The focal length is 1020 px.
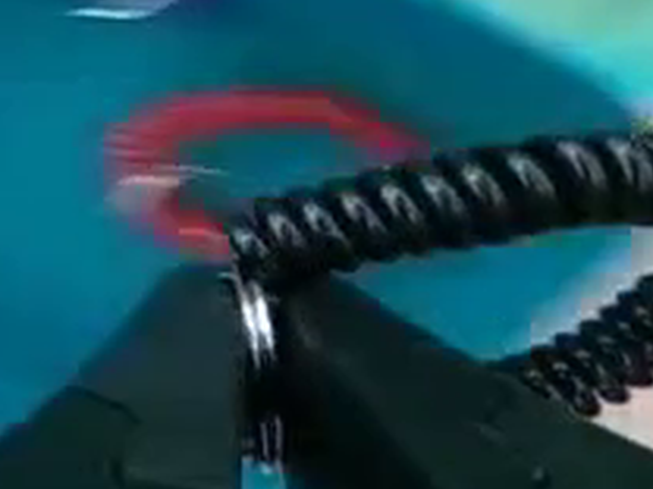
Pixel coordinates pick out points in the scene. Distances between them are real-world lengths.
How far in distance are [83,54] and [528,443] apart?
0.149 m

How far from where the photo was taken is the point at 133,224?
0.201 m

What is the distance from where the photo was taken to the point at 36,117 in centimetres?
19.7

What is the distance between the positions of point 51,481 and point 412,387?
28mm

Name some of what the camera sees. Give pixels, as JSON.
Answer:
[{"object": "black coiled ring", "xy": [554, 236]}, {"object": "red ring", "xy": [221, 161]}]

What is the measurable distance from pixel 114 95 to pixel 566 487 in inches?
5.95

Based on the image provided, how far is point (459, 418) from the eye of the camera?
0.228ft

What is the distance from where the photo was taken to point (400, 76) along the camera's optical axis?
19.7 centimetres

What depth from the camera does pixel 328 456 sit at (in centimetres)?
8.0

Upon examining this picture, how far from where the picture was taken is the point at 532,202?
10.4cm

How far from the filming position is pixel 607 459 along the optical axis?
66 mm

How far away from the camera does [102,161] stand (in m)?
0.198

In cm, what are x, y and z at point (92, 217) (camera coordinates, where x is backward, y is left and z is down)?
(-20.1, 4.7, -0.5)

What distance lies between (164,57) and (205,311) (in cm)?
11.9

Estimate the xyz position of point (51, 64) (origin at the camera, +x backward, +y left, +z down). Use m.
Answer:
(-0.194, 0.054, -0.036)
